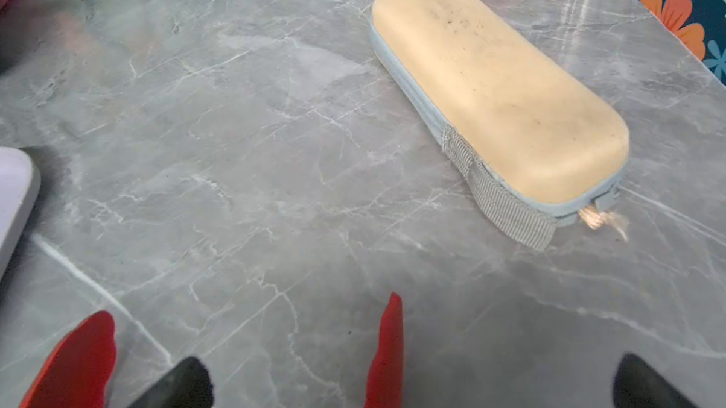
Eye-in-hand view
(1) Compared to 3 centimetres, is the beige case wider? Return JSON.
Solution: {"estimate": true}
(2) real length of the beige case? Answer in centimeters. Return JSON.
Solution: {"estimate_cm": 17.9}
(3) From the camera, how far is the beige case? Answer in centimeters. Return JSON.
Solution: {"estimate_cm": 19.9}
